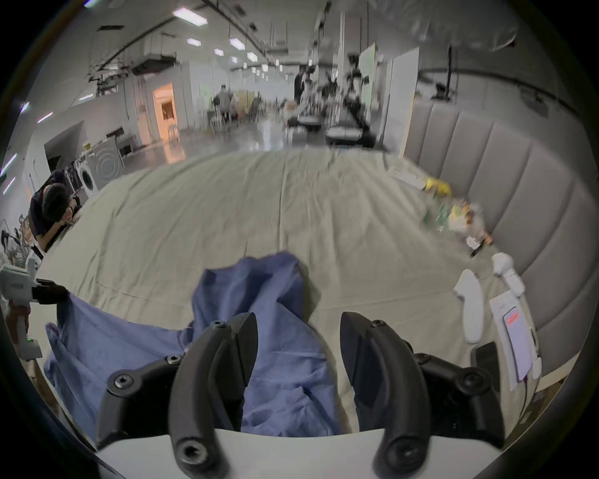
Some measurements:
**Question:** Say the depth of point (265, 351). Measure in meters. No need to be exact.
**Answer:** 0.18 meters

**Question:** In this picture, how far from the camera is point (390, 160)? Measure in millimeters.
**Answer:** 703 millimeters

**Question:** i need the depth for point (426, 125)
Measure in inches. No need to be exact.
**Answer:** 21 inches

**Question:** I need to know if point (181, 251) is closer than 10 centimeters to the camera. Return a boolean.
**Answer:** False

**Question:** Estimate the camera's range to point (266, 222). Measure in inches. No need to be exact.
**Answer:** 14 inches

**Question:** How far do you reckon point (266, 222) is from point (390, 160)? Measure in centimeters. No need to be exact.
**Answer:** 68 centimeters

